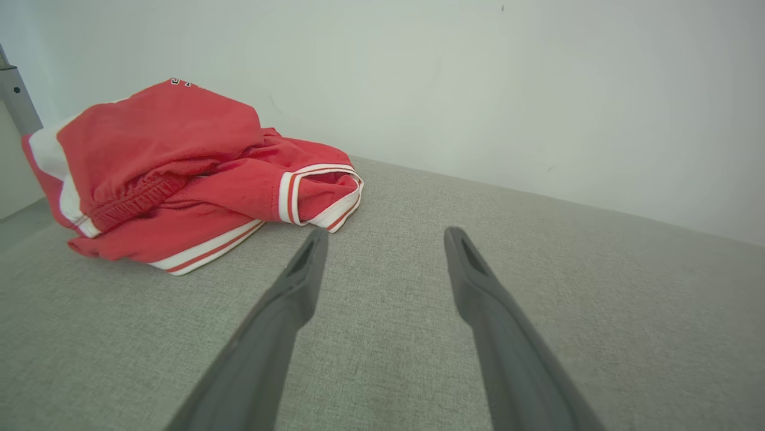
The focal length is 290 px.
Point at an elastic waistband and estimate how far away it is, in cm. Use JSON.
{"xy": [129, 203], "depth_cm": 20.2}
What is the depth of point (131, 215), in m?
0.208
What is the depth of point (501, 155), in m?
0.589
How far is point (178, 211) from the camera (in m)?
0.215
